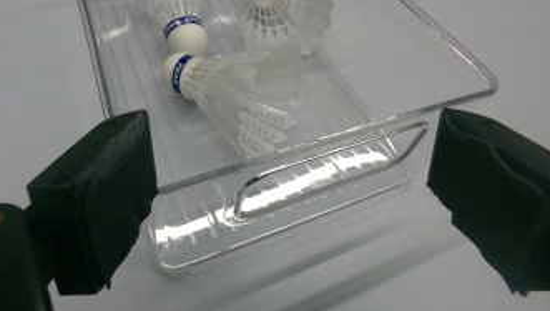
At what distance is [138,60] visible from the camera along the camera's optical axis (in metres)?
0.24

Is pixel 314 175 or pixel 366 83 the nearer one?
pixel 314 175

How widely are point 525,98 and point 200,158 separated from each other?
25.2 cm

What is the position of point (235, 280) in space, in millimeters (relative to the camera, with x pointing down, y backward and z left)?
(57, -166, 18)

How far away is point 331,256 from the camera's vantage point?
0.588ft

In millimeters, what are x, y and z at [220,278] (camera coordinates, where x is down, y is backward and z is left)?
(56, -165, 25)

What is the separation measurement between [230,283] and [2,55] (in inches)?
8.07

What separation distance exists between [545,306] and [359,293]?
95 mm

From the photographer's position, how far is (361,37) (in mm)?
295

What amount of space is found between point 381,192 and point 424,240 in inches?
1.31

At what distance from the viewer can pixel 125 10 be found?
268 mm

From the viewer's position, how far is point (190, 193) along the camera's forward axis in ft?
0.61

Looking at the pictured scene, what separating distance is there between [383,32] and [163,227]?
0.788 ft

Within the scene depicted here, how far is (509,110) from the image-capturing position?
0.879 ft

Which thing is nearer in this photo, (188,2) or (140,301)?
(140,301)

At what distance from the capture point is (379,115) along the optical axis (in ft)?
0.80

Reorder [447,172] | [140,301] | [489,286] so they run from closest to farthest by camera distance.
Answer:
[447,172] < [140,301] < [489,286]

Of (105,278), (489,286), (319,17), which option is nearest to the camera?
(105,278)

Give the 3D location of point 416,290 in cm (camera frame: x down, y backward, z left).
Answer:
(6.5, -17.6, -6.8)

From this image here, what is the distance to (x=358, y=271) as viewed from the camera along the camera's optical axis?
0.580 feet

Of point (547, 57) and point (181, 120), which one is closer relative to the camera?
point (181, 120)

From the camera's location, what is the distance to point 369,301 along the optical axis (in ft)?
0.56

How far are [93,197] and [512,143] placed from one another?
3.57 inches
